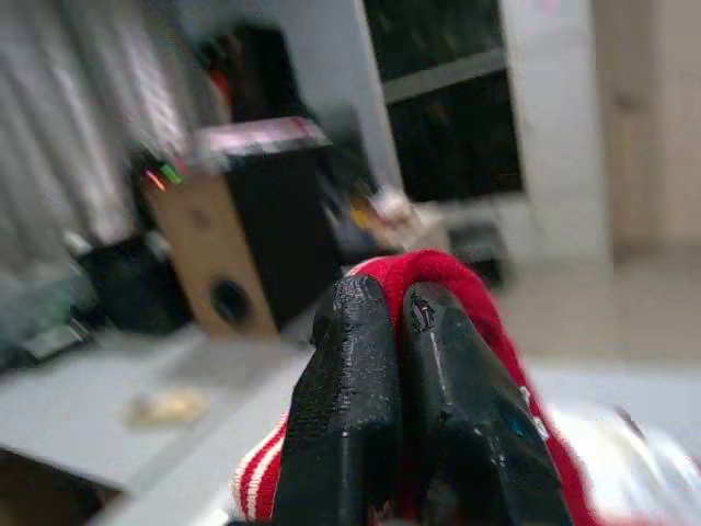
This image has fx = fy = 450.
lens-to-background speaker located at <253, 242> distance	30.9 in.
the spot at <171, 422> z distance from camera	25.6 in.
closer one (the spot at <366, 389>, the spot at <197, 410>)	The spot at <366, 389>.
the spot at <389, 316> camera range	3.0 in.
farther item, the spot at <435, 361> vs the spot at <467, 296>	The spot at <467, 296>.
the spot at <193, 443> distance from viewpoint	23.4 in.
